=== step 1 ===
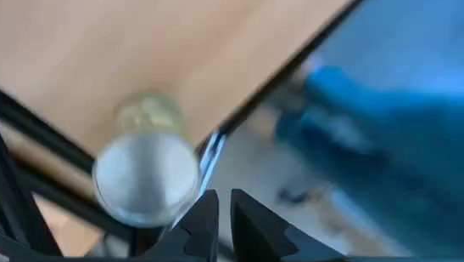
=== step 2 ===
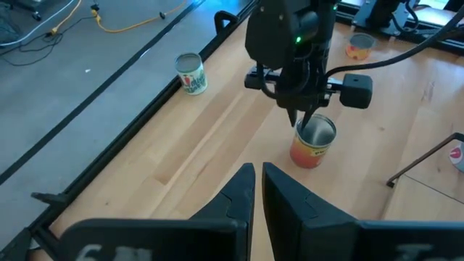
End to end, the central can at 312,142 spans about 10.9 centimeters.
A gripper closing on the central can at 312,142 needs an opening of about 6.1 centimeters.
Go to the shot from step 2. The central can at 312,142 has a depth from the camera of 39.9 centimeters.
